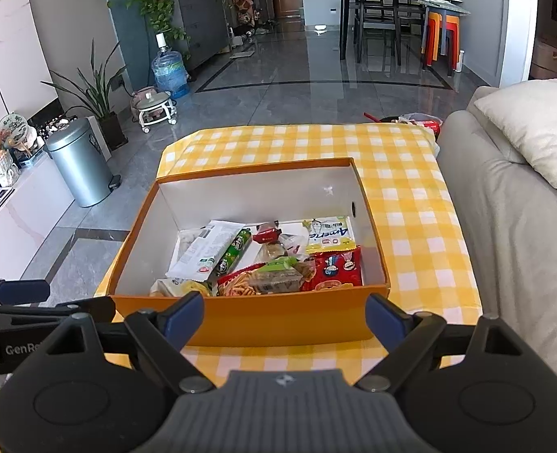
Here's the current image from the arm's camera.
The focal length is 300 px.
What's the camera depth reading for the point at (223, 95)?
About 2135 mm.
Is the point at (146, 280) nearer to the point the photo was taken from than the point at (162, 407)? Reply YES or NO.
NO.
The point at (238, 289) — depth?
About 355 mm.
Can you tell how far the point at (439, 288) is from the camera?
About 367 mm.
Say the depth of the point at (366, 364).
About 315 mm.
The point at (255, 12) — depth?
About 4267 mm.
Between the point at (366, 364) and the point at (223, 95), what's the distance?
About 2216 mm.
